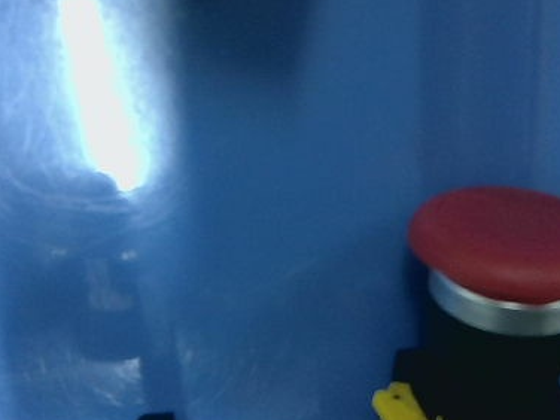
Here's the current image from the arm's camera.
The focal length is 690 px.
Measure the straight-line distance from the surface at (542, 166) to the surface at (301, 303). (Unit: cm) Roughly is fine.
around 6 centimeters
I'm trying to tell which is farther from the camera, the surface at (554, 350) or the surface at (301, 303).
the surface at (301, 303)
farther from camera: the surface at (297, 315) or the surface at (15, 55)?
the surface at (297, 315)
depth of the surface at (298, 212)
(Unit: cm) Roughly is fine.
around 14 centimeters
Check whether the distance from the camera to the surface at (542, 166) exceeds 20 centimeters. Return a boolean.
false
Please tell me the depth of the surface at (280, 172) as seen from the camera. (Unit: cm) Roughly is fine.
around 14 centimeters
